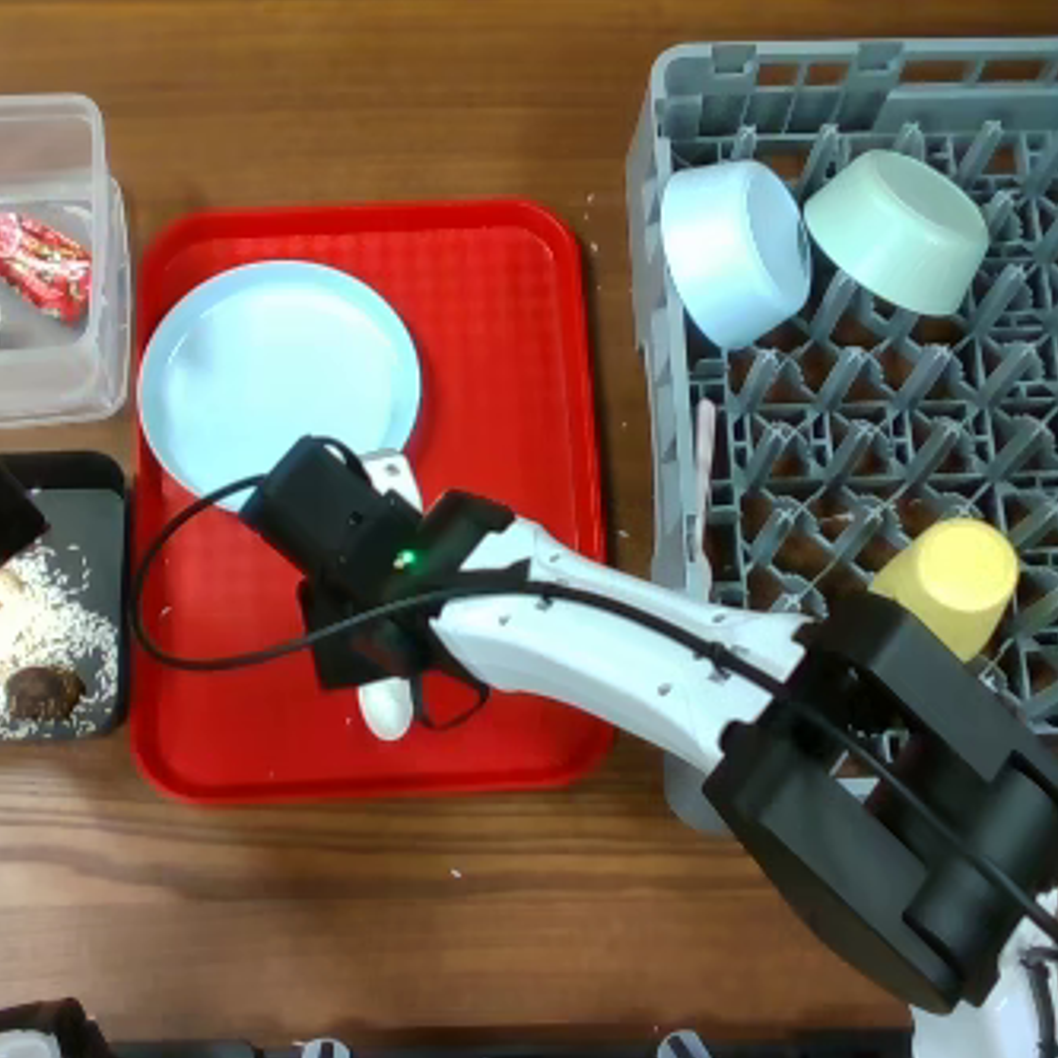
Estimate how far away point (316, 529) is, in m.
0.692
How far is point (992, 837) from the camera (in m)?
0.489
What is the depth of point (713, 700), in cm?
50.1
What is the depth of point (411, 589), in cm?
63.4
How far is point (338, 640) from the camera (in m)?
0.812
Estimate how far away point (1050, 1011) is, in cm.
62.2
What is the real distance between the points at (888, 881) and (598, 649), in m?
0.136
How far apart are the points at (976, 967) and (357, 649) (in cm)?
40.7
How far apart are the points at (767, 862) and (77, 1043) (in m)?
0.380
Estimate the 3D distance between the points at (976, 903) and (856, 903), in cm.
4.7
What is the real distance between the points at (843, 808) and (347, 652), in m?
0.391
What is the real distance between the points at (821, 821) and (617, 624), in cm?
11.7
